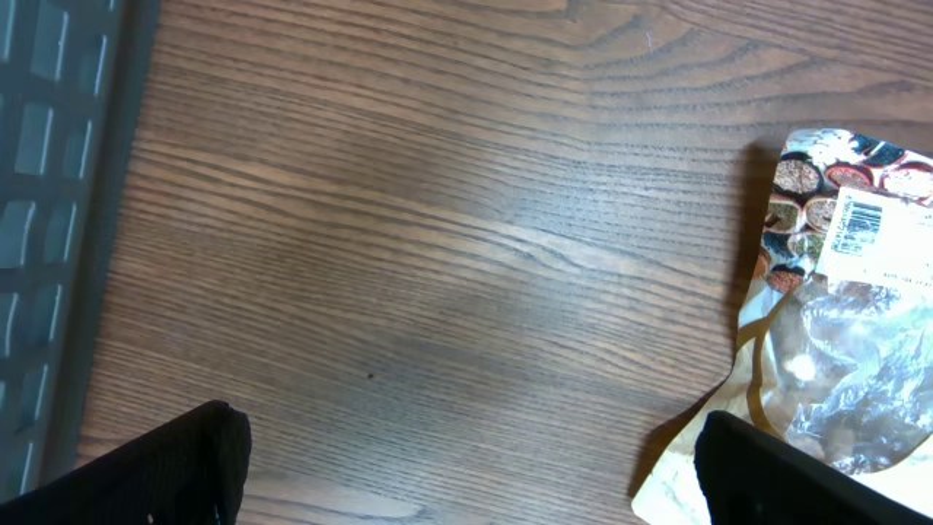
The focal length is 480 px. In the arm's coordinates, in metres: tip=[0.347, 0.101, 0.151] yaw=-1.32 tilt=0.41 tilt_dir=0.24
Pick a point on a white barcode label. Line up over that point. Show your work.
White barcode label: at (879, 238)
Where the gripper would land: (465, 314)
Gap right in the image ≈ 0.183 m
Gap up in the image ≈ 0.042 m
Image right, in the arm's axes = (cos(yaw), sin(yaw)) = (cos(-1.32), sin(-1.32)) = (0.248, -0.969)
Image up, in the arm's axes = (-sin(yaw), cos(yaw)) = (0.969, 0.248)
Move = gap right × image right + gap up × image up = 0.183 × (0.248, -0.969) + 0.042 × (0.969, 0.248) = (0.086, -0.167) m
Target = tip + move = (0.347, 0.101) + (0.086, -0.167) = (0.433, -0.066) m
Length of the move = √(0.086² + (-0.167)²) = 0.188 m
Lined up already (within 0.02 m)? 0.188 ≥ 0.02, so no
